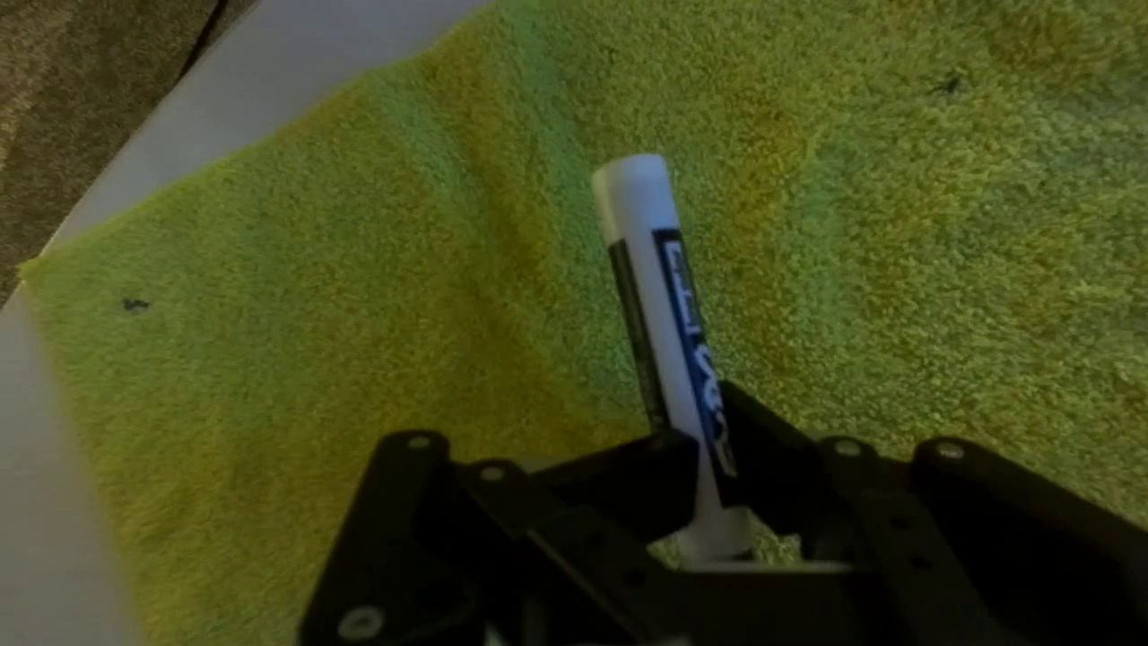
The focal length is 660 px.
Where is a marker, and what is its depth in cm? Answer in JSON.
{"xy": [631, 180], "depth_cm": 14.8}
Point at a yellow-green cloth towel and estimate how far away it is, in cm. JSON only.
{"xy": [352, 290], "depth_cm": 21.2}
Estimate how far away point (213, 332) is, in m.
0.23
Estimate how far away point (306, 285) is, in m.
0.22
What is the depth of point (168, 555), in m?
0.23
